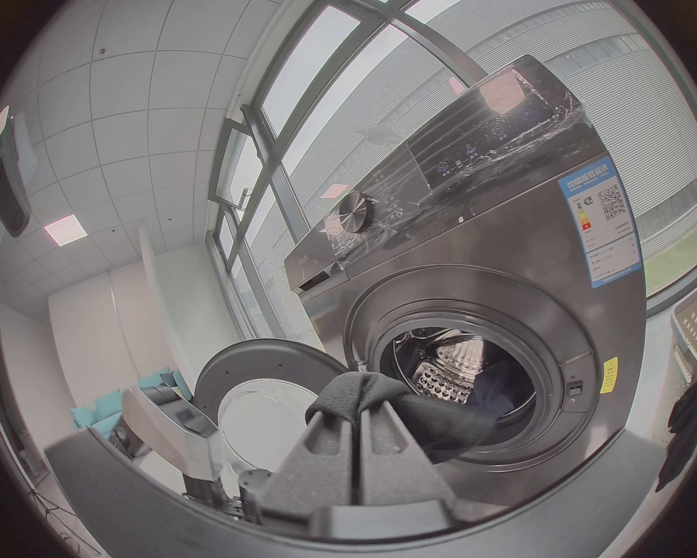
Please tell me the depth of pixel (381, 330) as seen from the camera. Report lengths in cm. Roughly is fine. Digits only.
33
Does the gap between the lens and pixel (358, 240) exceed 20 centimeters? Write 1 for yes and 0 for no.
1
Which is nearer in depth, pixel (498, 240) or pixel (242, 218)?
pixel (498, 240)
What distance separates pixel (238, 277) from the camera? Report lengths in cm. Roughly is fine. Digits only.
322
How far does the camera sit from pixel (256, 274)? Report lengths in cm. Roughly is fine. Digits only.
255
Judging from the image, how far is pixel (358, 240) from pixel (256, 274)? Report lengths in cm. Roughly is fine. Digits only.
262
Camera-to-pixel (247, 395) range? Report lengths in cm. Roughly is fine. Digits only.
35
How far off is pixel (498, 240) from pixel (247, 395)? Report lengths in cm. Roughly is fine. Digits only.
50
